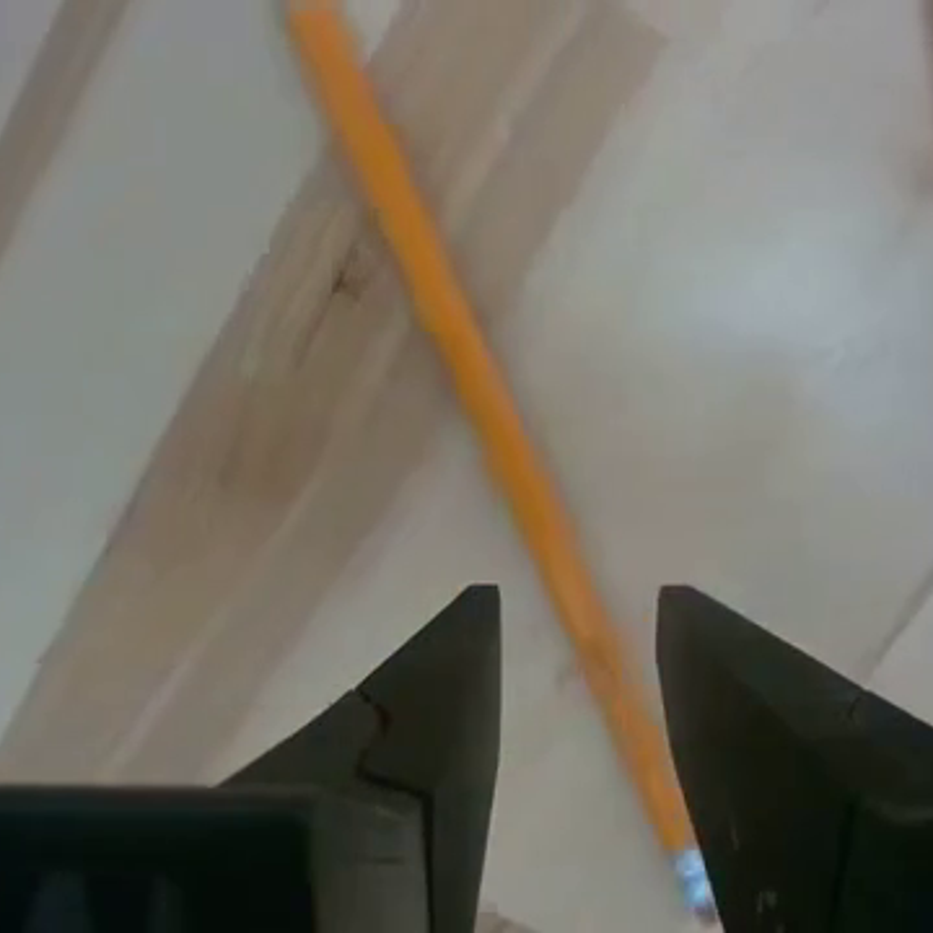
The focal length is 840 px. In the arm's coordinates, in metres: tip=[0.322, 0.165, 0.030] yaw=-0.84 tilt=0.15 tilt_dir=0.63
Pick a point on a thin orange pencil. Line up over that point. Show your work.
Thin orange pencil: at (475, 390)
Where the gripper would land: (556, 530)
Error right in the image ≈ -0.014 m
Error up in the image ≈ 0.025 m
Image right, in the arm's axes = (cos(yaw), sin(yaw)) = (cos(-0.84), sin(-0.84)) = (0.667, -0.745)
Image up, in the arm's axes = (-sin(yaw), cos(yaw)) = (0.745, 0.667)
Move = error right × image right + error up × image up = -0.014 × (0.667, -0.745) + 0.025 × (0.745, 0.667) = (0.009, 0.027) m
New position = tip + move = (0.322, 0.165) + (0.009, 0.027) = (0.331, 0.192) m
Distance to move = √(0.009² + 0.027²) = 0.028 m
Lined up already (within 0.02 m)? 0.028 ≥ 0.02, so no
